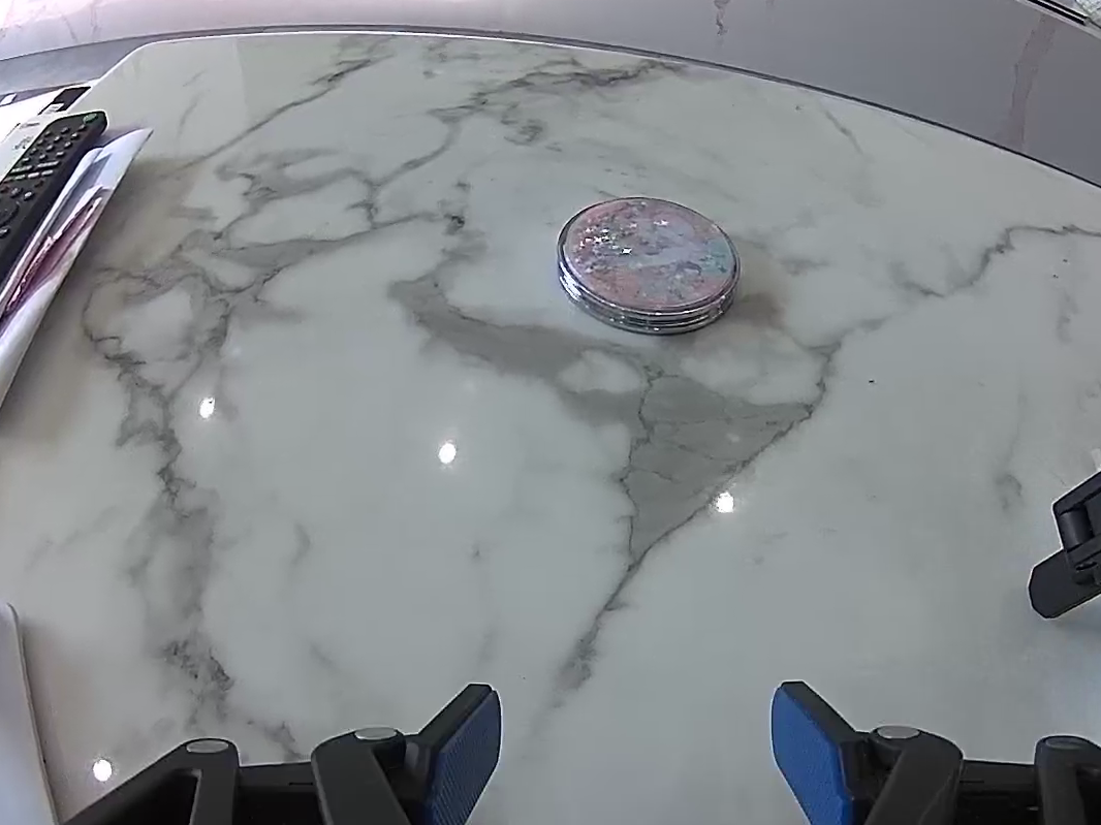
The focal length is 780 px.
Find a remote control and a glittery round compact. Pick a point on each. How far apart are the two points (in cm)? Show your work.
Remote control: at (20, 216), depth ≈ 25.2 cm
Glittery round compact: at (651, 267), depth ≈ 27.3 cm
Offset in the image plane ≈ 29.8 cm
Depth offset = 27.3 − 25.2 = 2.1 cm
Distance = √(offset in the image plane² + depth offset²) = √(29.8² + 2.1²) = 29.9 cm
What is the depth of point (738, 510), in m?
0.238
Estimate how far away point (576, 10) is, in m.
1.116
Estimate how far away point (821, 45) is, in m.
1.116
